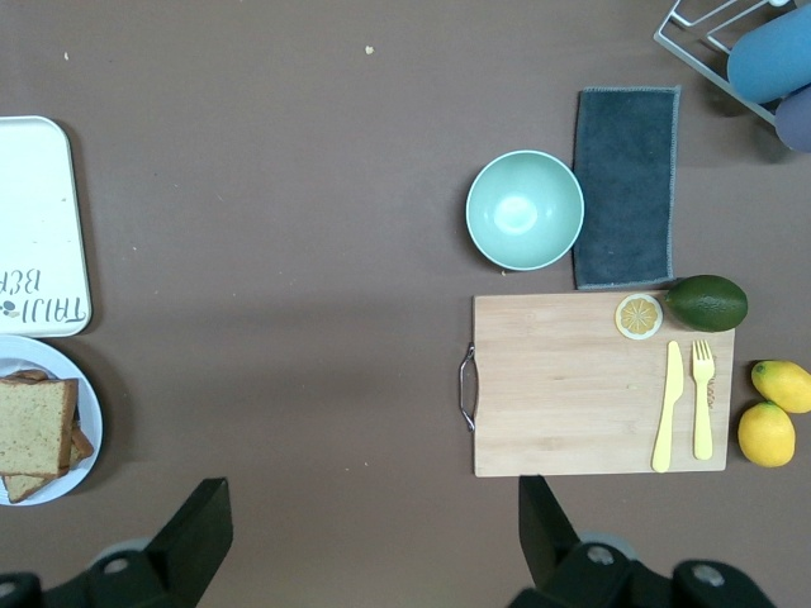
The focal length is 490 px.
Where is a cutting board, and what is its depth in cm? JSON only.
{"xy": [570, 380], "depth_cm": 61.9}
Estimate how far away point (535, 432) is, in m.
0.627
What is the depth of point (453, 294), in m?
0.615
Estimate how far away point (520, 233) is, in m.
0.591
